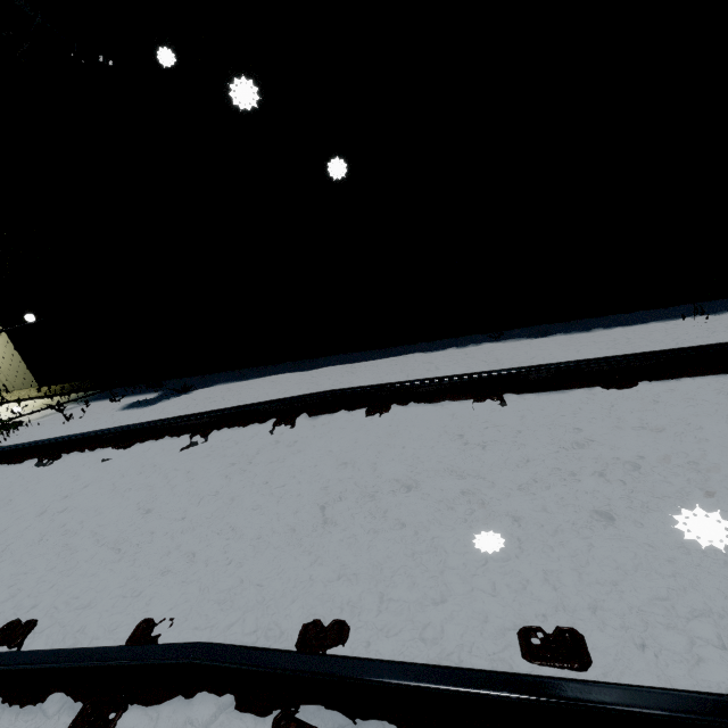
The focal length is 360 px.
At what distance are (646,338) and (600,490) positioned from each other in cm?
211

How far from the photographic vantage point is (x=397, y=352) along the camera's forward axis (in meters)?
4.84

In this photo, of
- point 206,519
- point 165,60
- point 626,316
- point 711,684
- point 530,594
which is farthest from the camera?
point 626,316

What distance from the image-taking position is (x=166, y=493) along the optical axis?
269cm

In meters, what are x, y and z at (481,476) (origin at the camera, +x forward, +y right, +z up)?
(2.12, 0.69, -0.65)

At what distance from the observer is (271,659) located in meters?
1.27

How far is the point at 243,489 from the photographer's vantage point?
2512 mm

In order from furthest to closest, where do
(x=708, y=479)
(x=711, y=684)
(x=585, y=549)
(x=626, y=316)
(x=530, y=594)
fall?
(x=626, y=316) → (x=708, y=479) → (x=585, y=549) → (x=530, y=594) → (x=711, y=684)

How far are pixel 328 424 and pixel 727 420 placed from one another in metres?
2.59

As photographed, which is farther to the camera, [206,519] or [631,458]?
[206,519]

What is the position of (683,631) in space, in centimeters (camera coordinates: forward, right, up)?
(121, 106, -89)

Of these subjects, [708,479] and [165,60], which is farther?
[165,60]

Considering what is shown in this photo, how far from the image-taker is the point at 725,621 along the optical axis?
4.00 ft

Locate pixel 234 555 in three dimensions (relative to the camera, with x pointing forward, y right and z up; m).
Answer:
(1.98, -0.70, -1.04)

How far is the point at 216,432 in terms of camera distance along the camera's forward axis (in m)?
3.39

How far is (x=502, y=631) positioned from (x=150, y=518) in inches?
88.2

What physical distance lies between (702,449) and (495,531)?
3.95 feet

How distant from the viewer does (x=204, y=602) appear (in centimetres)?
174

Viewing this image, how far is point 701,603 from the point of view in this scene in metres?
1.27

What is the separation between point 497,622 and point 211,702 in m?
1.08

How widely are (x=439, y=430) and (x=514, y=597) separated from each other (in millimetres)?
1260

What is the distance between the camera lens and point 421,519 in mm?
1932

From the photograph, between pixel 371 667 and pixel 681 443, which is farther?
pixel 681 443
